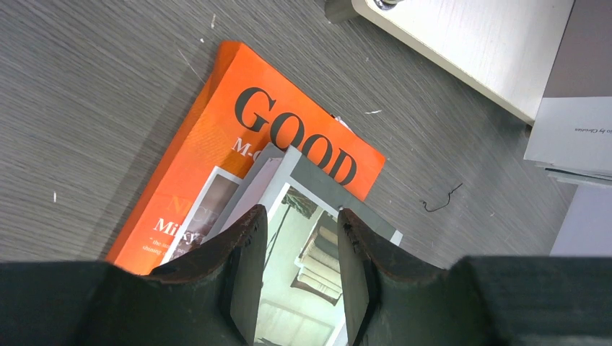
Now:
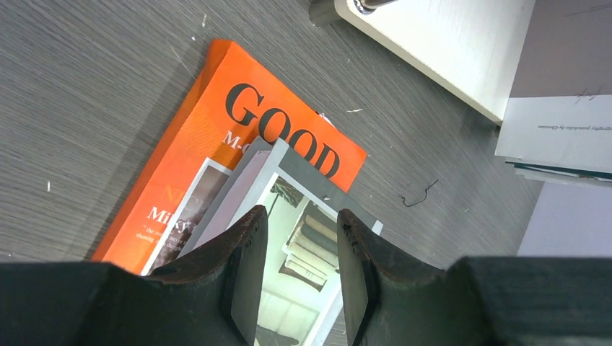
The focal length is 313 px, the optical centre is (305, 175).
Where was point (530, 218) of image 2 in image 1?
[562, 221]
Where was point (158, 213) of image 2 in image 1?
[165, 224]
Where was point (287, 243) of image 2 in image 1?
[300, 256]
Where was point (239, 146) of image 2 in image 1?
[249, 154]
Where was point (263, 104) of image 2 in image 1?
[275, 109]
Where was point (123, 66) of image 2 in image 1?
[129, 72]
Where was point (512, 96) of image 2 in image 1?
[545, 95]
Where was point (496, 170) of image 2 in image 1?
[525, 172]
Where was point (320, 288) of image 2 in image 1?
[334, 302]
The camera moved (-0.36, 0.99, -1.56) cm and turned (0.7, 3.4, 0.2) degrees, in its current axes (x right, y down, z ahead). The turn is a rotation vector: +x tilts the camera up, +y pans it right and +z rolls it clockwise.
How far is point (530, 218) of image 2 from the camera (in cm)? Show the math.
In image 1: (562, 221)
Lens distortion: small
With the camera's turn undone = (562, 221) rotated by (-0.7, -3.4, -0.2) degrees = (533, 222)
Shift in y = 222 - 218 = 4 px, too small to triangulate
Depth by eye ≈ 77.8 cm
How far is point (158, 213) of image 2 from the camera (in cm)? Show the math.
In image 1: (165, 224)
Lens distortion: small
With the camera's turn undone = (165, 224) rotated by (-0.7, -3.4, -0.2) degrees = (142, 230)
Shift in y = 230 - 213 = 17 px
Pixels from centre = 230 - 175 = 55 px
Depth = (focal length * move down - pixels from centre * move ahead) / shift = (313 * 0.99 - 55 * (-1.56)) / 17 = (309.87 - (-85.8)) / 17 = 395.67 / 17 = 23.3 cm
